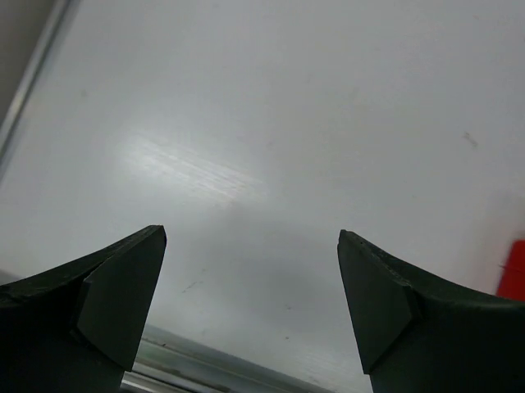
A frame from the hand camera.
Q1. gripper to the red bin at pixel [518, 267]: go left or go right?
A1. Right.

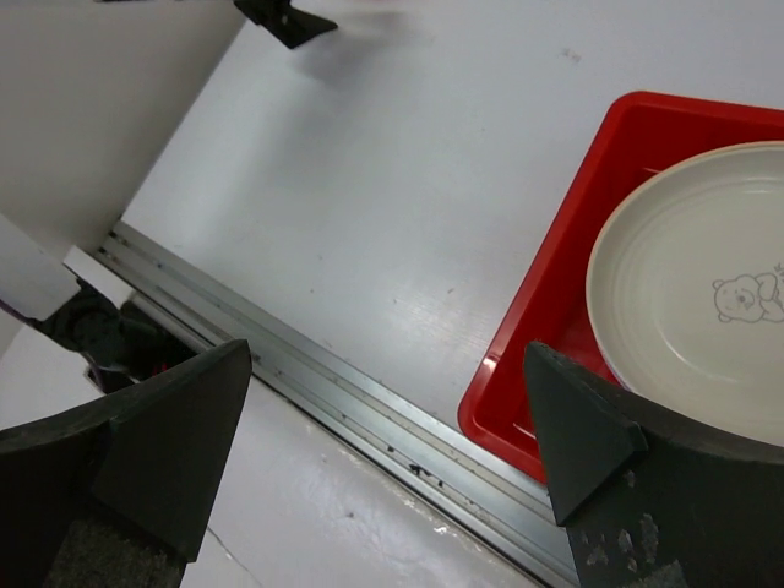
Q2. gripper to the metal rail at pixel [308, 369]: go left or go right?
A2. Left.

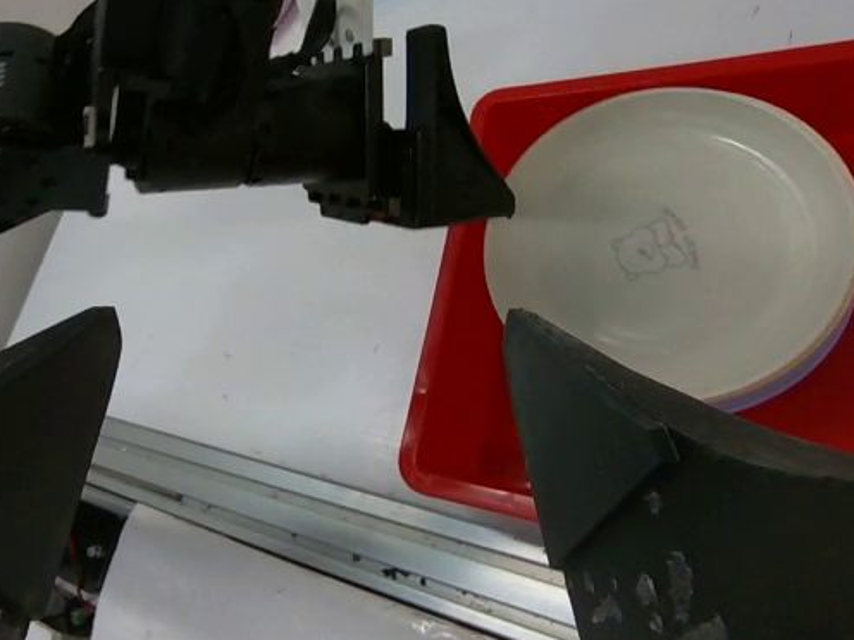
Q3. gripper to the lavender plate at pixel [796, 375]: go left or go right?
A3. Right.

